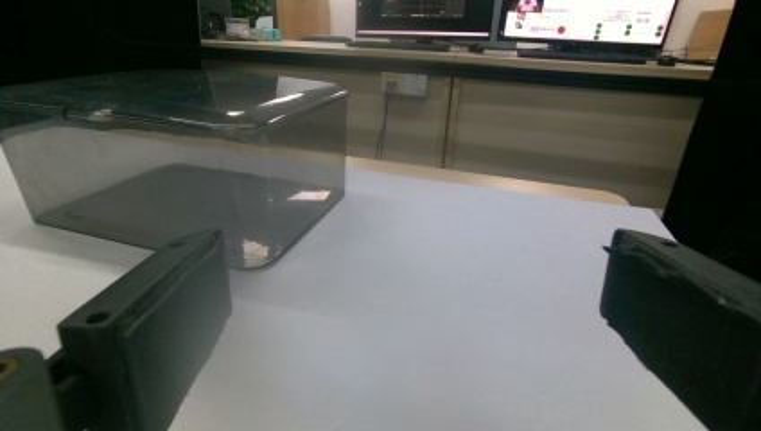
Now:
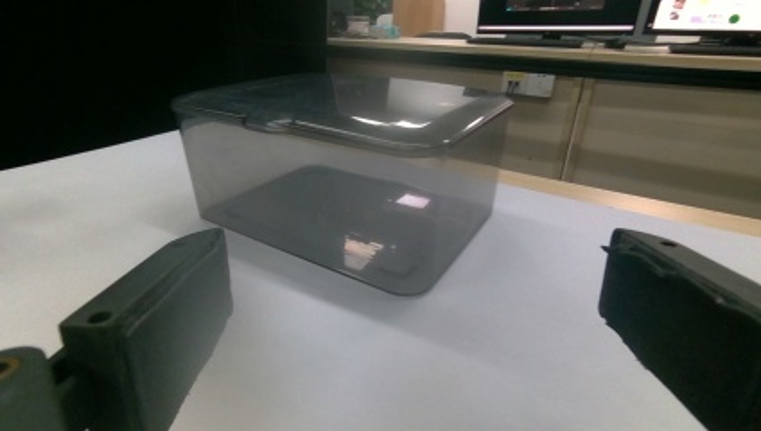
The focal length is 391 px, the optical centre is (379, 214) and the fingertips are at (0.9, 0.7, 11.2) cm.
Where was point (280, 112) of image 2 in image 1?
[105, 103]
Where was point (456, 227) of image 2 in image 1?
[301, 206]
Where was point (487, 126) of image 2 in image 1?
[321, 111]
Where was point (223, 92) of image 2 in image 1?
[47, 86]
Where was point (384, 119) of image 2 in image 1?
[214, 105]
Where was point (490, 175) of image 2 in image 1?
[337, 158]
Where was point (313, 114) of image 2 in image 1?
[140, 103]
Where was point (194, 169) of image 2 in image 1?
[19, 170]
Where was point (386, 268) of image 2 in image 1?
[232, 248]
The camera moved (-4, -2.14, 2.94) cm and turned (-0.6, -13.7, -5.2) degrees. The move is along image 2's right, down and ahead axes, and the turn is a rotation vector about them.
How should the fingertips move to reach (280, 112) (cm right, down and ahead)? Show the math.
Same point in image 1: (105, 103)
Lens distortion: small
With the camera's turn undone = (105, 103) rotated by (0.6, 13.7, 5.2) degrees = (235, 94)
Shift in x = 235 − 280 = -45 px
Pixels from centre = 235 − 379 = -144 px
Depth = (focal length × move right − pixels from centre × move ahead) ÷ shift = (391 × (-4) − (-144) × 2.94) ÷ (-45) = (-1564 − (-423.36)) ÷ (-45) = -1140.64 ÷ (-45) = 25.3 cm
Right of the camera = (x − centre x) × depth ÷ focal length = (280 − 379) × 25.3 ÷ 391 = -6.4 cm
Down from the camera = (y − centre y) × depth ÷ focal length = (112 − 214) × 25.3 ÷ 391 = -6.6 cm
Offset = (right, down, depth) − fingertips = (-6.4, -6.6, 25.3) − (0.9, 0.7, 11.2) = (-7.3, -7.3, 14.1) cm
If I closed now, would that point be between the fingertips? no
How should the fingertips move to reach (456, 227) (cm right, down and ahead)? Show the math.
Same point in image 1: (301, 206)
Lens distortion: small
With the camera's turn undone = (301, 206) rotated by (0.6, 13.7, 5.2) degrees = (397, 199)
Shift in x = 397 − 456 = -59 px
Pixels from centre = 397 − 379 = 18 px
Depth = (focal length × move right − pixels from centre × move ahead) ÷ shift = (391 × (-4) − 18 × 2.94) ÷ (-59) = (-1564 − 52.92) ÷ (-59) = -1616.92 ÷ (-59) = 27.4 cm
Right of the camera = (x − centre x) × depth ÷ focal length = (456 − 379) × 27.4 ÷ 391 = 5.4 cm
Down from the camera = (y − centre y) × depth ÷ focal length = (227 − 214) × 27.4 ÷ 391 = 0.9 cm
Offset = (right, down, depth) − fingertips = (5.4, 0.9, 27.4) − (0.9, 0.7, 11.2) = (4.5, 0.2, 16.2) cm
If I closed now, would that point be between the fingertips? no
